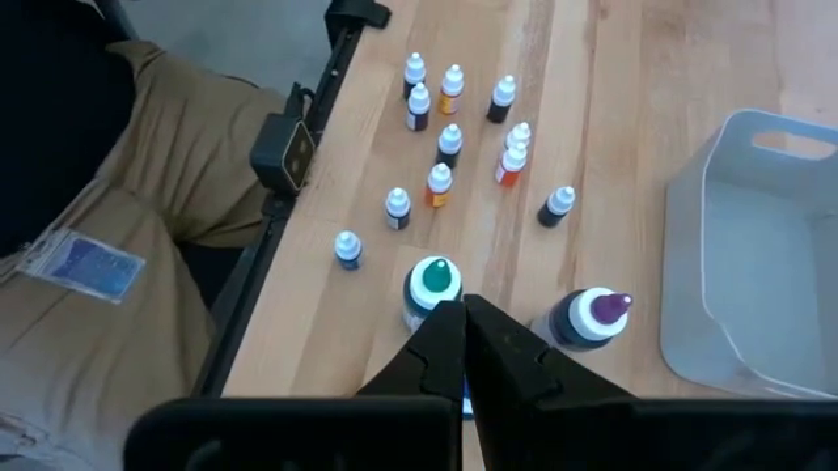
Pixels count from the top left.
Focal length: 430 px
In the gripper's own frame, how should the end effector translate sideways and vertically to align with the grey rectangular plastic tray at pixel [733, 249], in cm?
25 to the right, 8 down
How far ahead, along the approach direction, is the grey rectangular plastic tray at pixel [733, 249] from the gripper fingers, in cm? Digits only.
23
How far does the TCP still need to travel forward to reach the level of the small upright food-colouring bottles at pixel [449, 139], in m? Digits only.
0.24
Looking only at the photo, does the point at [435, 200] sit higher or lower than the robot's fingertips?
higher
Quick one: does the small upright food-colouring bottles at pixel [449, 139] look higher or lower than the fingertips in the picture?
higher
